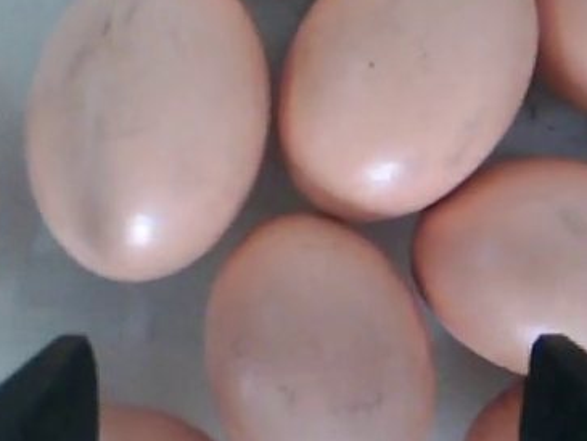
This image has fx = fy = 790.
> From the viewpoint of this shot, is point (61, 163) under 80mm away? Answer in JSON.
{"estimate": false}
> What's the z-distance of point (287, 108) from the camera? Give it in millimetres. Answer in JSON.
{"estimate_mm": 139}
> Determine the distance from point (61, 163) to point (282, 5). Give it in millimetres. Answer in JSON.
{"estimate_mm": 65}
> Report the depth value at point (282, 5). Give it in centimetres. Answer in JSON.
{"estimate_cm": 17.1}
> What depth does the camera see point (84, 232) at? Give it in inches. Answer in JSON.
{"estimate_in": 5.3}
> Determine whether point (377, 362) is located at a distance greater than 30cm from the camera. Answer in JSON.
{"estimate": false}
